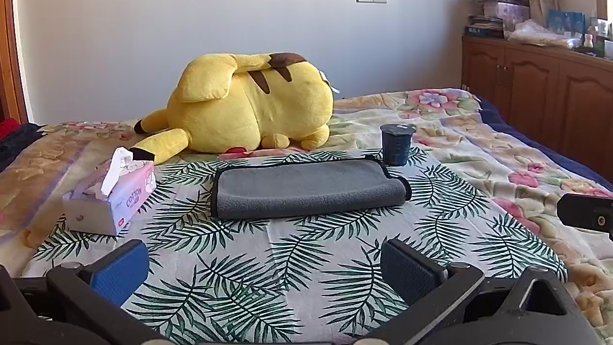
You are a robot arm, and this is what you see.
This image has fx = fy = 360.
1. If a scanner bar swept this photo starting at its right side, which would it pass over later, the dark blue cup at (397,144) or the yellow plush toy at (249,108)?
The yellow plush toy
2. After the wrist spins the camera 360 degrees about its viewing axis, where does the tissue box at (110,199) appear, left or right?
Left
